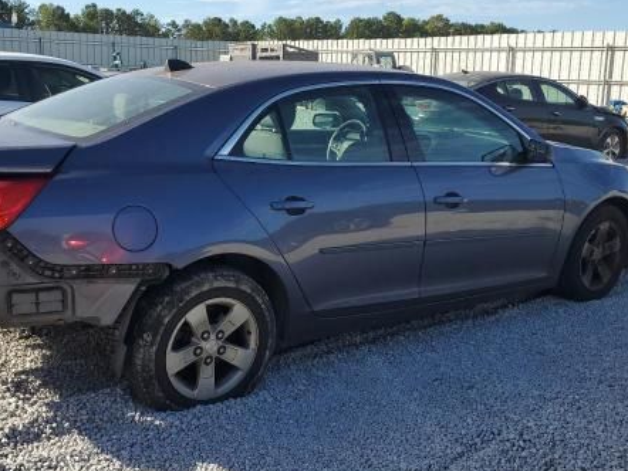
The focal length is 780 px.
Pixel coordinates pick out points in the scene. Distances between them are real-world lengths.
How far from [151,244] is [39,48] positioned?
25749 mm

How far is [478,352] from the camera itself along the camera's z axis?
4.60 metres

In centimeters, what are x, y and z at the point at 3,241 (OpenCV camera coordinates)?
(-127, 3, 312)

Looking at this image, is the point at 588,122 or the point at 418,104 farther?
the point at 588,122

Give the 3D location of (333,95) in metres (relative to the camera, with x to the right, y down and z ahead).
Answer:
(0.10, -0.76, 4.22)

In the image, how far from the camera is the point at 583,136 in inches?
546

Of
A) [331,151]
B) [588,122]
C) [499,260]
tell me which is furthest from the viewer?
[588,122]

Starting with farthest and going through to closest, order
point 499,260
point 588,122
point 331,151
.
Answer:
point 588,122 → point 499,260 → point 331,151

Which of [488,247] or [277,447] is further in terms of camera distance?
[488,247]

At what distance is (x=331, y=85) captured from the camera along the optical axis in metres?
4.22

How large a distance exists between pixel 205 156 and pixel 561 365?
237 cm

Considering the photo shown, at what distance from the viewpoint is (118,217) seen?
3.30 m

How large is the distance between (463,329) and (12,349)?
8.92 feet

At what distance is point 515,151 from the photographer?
5.03 m

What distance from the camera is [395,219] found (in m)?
4.24

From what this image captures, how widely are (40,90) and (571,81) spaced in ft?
69.4

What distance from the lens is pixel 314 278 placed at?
3966mm

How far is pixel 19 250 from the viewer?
3143 mm

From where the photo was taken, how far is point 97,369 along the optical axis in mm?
4021

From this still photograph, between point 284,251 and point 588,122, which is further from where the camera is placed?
point 588,122

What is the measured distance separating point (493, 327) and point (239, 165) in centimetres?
223

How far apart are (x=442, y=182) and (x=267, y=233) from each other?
127 centimetres

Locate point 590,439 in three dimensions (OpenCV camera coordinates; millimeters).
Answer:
(1250, 925, 3602)
